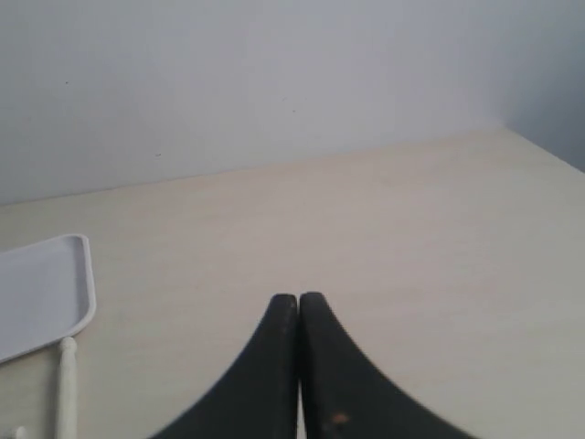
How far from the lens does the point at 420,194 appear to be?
1.880 feet

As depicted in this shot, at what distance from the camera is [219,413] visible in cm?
6.7

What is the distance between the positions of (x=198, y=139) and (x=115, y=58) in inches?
5.94

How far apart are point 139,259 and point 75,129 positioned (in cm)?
24.3

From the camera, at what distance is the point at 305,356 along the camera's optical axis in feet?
0.305

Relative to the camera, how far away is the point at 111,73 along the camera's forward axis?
1.951 ft

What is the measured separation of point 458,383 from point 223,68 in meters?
0.470

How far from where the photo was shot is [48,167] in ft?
2.154

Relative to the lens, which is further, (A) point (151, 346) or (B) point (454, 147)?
(B) point (454, 147)

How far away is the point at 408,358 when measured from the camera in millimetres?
352

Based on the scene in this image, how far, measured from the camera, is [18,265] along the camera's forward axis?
20.32 inches

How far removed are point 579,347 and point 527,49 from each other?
0.464 m

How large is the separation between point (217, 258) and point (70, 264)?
0.166m

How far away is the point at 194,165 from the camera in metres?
0.683

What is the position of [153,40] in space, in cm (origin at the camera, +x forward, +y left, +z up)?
(57.9, 17.6, 20.6)

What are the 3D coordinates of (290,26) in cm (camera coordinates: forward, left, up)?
(59.2, 0.1, 22.9)

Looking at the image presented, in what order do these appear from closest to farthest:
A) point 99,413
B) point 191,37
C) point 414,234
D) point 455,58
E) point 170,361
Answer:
point 99,413
point 170,361
point 414,234
point 191,37
point 455,58

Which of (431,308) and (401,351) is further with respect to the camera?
(431,308)

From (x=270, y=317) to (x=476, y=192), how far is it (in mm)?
522

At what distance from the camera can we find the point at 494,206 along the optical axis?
533 mm

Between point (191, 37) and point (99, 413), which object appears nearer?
point (99, 413)

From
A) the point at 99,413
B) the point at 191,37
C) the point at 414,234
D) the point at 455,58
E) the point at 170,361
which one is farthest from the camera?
the point at 455,58

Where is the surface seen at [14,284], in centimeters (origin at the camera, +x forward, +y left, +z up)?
(48.4, 29.5, -8.8)
